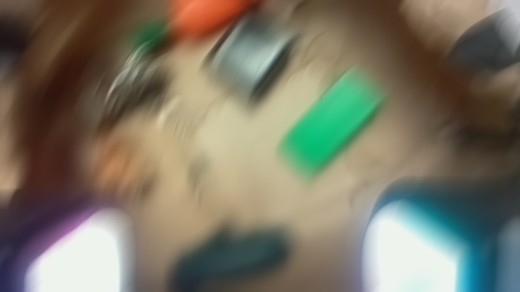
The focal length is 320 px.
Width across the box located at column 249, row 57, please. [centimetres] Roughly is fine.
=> approx. 5 cm
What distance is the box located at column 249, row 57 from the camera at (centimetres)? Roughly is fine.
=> approx. 22 cm
